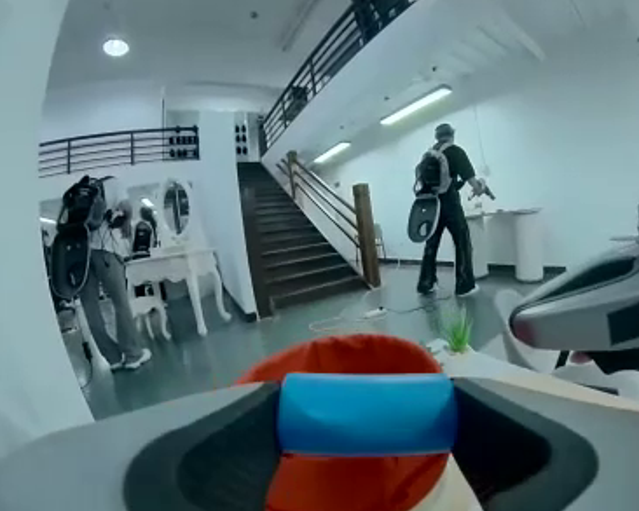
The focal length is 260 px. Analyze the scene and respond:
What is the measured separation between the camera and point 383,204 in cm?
444.4

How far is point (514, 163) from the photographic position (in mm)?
2375

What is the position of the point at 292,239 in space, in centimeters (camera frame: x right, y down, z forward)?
(-39.2, -22.7, 381.4)

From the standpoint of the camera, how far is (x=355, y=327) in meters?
2.05

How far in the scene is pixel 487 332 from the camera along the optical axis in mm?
1501

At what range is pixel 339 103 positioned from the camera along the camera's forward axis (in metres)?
3.20

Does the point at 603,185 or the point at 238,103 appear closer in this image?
the point at 603,185

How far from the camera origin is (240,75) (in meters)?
5.71

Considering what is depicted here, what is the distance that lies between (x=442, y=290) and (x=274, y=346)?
1.77m

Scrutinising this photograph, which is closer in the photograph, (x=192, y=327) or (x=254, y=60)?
(x=192, y=327)

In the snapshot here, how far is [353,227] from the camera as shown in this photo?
11.477ft

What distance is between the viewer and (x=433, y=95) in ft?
8.54

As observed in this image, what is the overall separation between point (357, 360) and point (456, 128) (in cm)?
363.6

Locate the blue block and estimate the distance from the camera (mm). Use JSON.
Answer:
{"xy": [367, 415], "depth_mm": 75}

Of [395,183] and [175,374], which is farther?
[395,183]

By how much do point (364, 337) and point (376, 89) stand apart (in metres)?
3.55

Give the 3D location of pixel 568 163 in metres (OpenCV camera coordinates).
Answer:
(2.439, -0.949, 1.848)

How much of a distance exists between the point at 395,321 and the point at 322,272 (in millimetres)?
1479

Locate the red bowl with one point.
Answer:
(351, 492)
